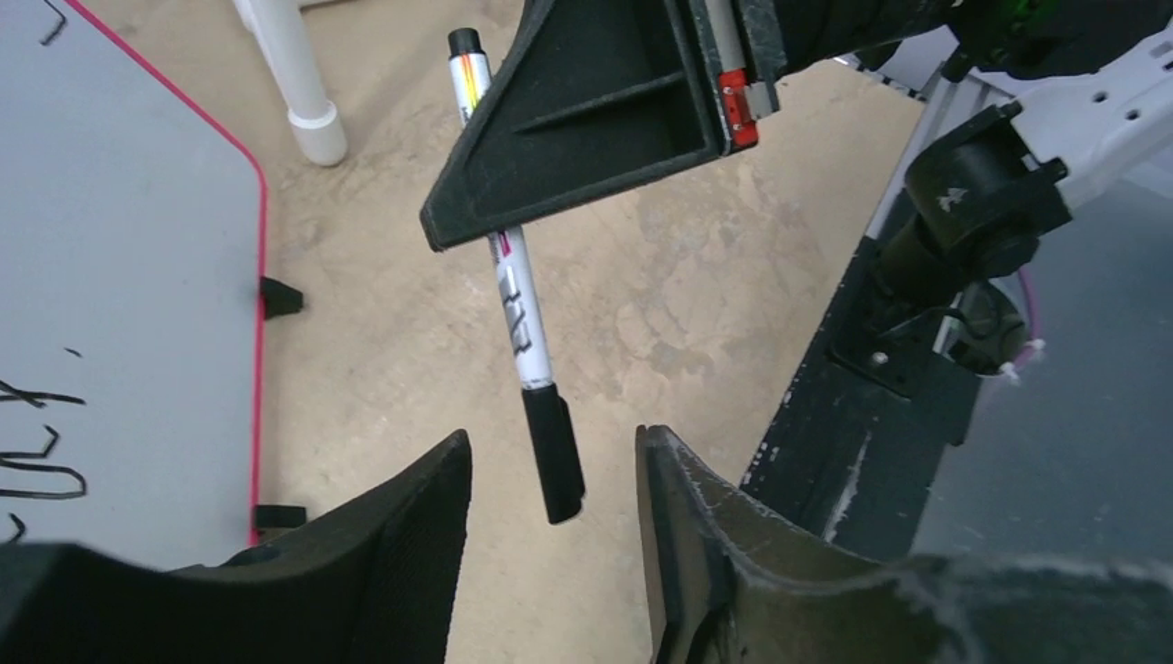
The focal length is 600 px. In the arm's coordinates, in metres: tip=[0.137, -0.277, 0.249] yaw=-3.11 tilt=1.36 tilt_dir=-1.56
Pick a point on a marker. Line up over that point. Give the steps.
Marker: at (548, 414)
Where the gripper would land: (558, 467)
Gap right in the picture ≈ -0.004 m
Gap up in the picture ≈ 0.013 m
Picture right, in the arm's axes = (cos(yaw), sin(yaw)) = (cos(-3.11), sin(-3.11)) = (-1.000, -0.032)
Picture up, in the arm's axes = (-sin(yaw), cos(yaw)) = (0.032, -1.000)
Move = gap right · picture right + gap up · picture up = -0.004 · (-1.000, -0.032) + 0.013 · (0.032, -1.000) = (0.004, -0.013) m
New position = tip + move = (0.137, -0.277) + (0.004, -0.013) = (0.141, -0.290) m
Distance to move = √(0.004² + (-0.013)²) = 0.014 m
Lined up to begin with (within 0.02 m)? 0.014 < 0.02, so yes
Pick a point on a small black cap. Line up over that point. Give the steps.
Small black cap: at (462, 38)
Where the gripper would land: (558, 467)
Gap right in the picture ≈ -0.032 m
Gap up in the picture ≈ 0.098 m
Picture right, in the arm's axes = (cos(yaw), sin(yaw)) = (cos(-3.11), sin(-3.11)) = (-1.000, -0.032)
Picture up, in the arm's axes = (-sin(yaw), cos(yaw)) = (0.032, -1.000)
Move = gap right · picture right + gap up · picture up = -0.032 · (-1.000, -0.032) + 0.098 · (0.032, -1.000) = (0.035, -0.097) m
New position = tip + move = (0.137, -0.277) + (0.035, -0.097) = (0.172, -0.374) m
Distance to move = √(0.035² + (-0.097)²) = 0.103 m
Lined up to begin with (within 0.02 m)? 0.103 ≥ 0.02, so no
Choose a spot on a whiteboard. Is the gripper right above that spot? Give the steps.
Whiteboard: at (132, 187)
Where the gripper would land: (558, 467)
Gap right in the picture ≈ -0.228 m
Gap up in the picture ≈ 0.173 m
Picture right, in the arm's axes = (cos(yaw), sin(yaw)) = (cos(-3.11), sin(-3.11)) = (-1.000, -0.032)
Picture up, in the arm's axes = (-sin(yaw), cos(yaw)) = (0.032, -1.000)
Move = gap right · picture right + gap up · picture up = -0.228 · (-1.000, -0.032) + 0.173 · (0.032, -1.000) = (0.234, -0.166) m
New position = tip + move = (0.137, -0.277) + (0.234, -0.166) = (0.371, -0.443) m
Distance to move = √(0.234² + (-0.166)²) = 0.287 m
Lined up (within 0.02 m)? 0.287 ≥ 0.02, so no
